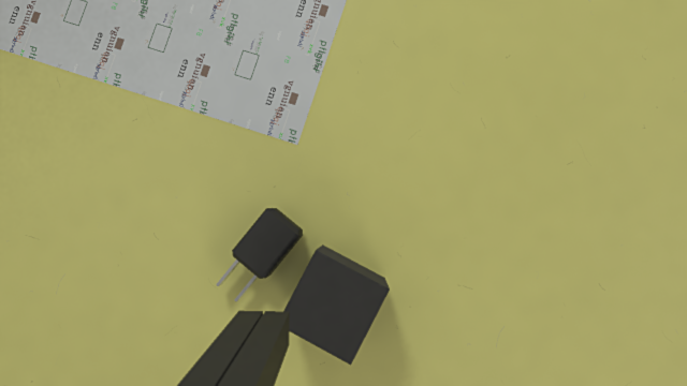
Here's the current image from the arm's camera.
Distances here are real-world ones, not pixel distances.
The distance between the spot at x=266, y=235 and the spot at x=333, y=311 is 0.054 m.
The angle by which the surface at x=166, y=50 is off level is 0 degrees.
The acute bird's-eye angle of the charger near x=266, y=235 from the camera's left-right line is 51 degrees.
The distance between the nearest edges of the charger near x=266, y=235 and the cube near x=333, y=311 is 0.012 m.
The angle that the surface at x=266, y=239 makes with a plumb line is 90 degrees.
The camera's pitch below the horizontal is 86 degrees.
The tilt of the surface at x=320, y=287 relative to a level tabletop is 0 degrees.
